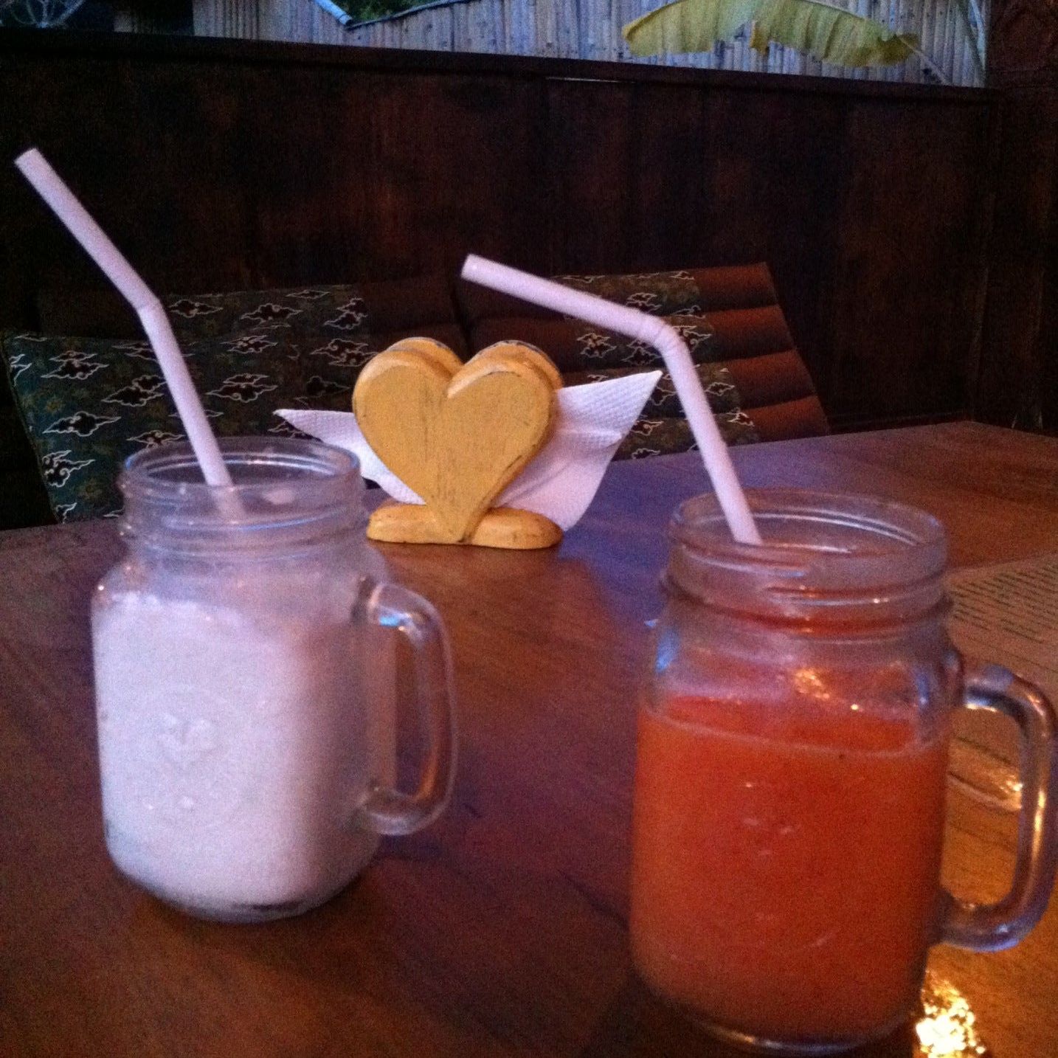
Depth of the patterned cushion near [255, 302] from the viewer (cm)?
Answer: 143.1
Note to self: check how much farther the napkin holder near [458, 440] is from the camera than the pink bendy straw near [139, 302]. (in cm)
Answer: 31.6
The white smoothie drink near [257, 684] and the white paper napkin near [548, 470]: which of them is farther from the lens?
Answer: white paper napkin
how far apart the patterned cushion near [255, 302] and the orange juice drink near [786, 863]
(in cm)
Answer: 105.9
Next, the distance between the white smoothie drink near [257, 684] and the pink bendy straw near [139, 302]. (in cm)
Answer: 11.0
